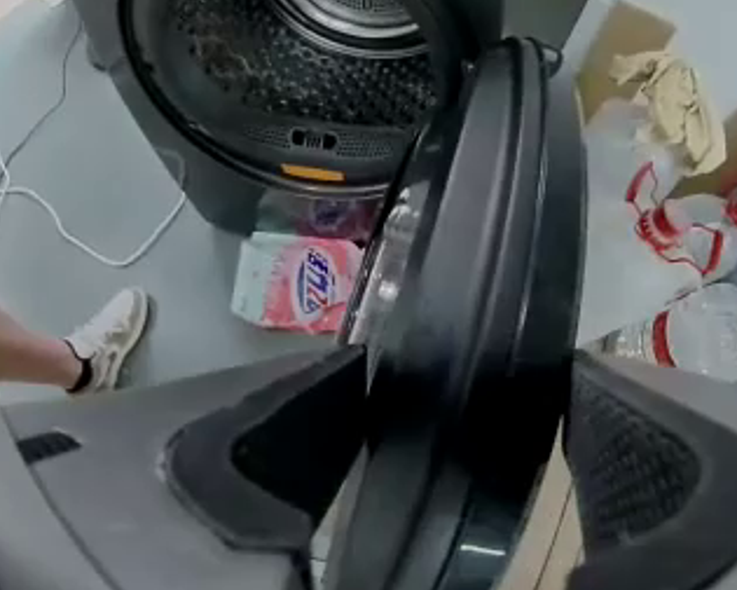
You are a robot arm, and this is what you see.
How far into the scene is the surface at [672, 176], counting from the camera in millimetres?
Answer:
approx. 569 millimetres
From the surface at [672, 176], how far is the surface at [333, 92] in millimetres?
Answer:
approx. 753 millimetres
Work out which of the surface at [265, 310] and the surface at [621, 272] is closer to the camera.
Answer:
the surface at [621, 272]
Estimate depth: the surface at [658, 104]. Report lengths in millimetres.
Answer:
approx. 454 millimetres
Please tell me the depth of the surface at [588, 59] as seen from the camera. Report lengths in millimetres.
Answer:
approx. 743 millimetres
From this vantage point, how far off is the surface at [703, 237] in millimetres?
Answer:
approx. 419 millimetres
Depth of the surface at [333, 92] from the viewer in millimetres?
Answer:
approx. 521 millimetres
